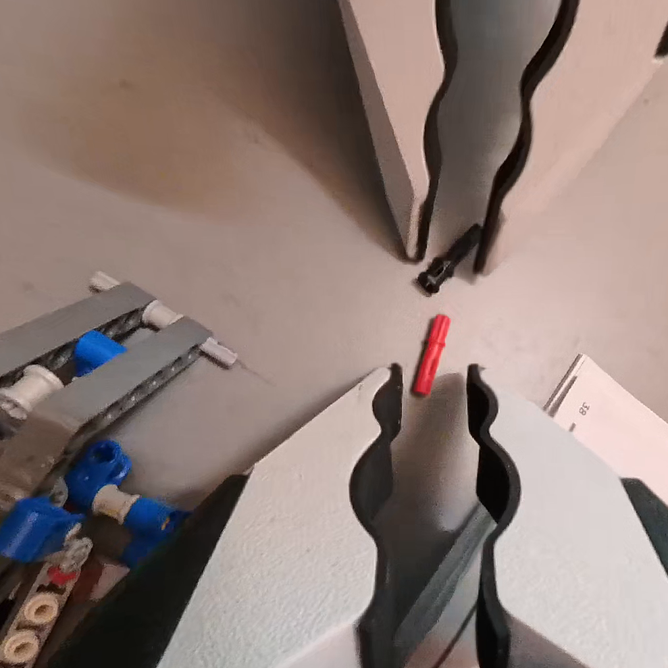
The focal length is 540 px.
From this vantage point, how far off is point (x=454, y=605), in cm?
12.7 centimeters
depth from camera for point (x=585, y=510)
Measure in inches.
3.0 inches
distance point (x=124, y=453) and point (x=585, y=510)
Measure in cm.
10.5 centimeters
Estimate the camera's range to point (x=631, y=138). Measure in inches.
6.9 inches
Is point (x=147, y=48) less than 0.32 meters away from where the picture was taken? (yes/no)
Yes
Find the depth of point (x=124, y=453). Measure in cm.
13.6 centimeters
